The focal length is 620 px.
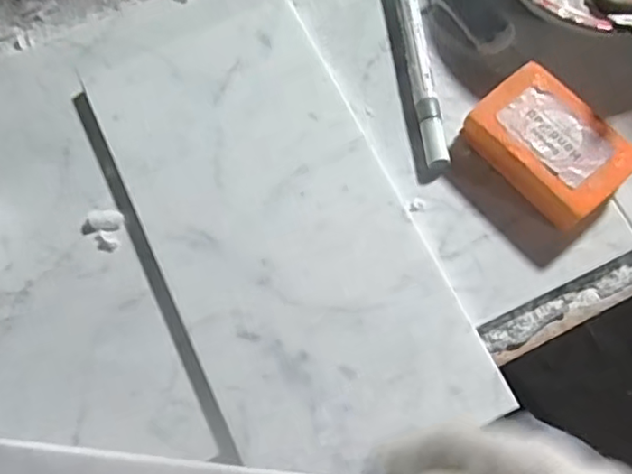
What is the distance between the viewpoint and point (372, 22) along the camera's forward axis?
44.1 cm

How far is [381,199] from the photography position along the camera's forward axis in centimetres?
38.5

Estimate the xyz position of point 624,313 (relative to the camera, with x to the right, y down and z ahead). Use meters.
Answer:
(0.619, 0.155, 1.259)

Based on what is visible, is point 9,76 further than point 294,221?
Yes

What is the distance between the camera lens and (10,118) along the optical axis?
0.41m

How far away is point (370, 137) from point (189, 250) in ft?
0.45

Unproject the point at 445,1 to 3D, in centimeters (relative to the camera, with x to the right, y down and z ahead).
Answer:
(9.0, -16.5, 43.9)

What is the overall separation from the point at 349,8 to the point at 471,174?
151mm

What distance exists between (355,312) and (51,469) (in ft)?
0.58

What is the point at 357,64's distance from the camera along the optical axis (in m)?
0.43

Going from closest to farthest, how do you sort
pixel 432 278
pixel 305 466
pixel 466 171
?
1. pixel 305 466
2. pixel 432 278
3. pixel 466 171

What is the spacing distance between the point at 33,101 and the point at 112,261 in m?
0.13

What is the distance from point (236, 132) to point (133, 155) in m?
0.07

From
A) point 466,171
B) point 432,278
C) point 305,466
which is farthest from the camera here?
point 466,171

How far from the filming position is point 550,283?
381 millimetres

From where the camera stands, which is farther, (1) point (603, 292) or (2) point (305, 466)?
(1) point (603, 292)

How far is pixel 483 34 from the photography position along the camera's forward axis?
0.43 m

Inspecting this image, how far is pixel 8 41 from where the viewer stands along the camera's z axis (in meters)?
0.44

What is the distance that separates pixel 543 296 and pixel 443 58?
0.17 m

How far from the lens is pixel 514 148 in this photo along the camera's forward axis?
0.38 metres

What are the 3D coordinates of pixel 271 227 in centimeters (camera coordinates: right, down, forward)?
(-2.7, -0.5, 37.7)

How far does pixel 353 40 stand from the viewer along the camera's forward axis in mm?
435

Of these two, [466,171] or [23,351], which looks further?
[466,171]
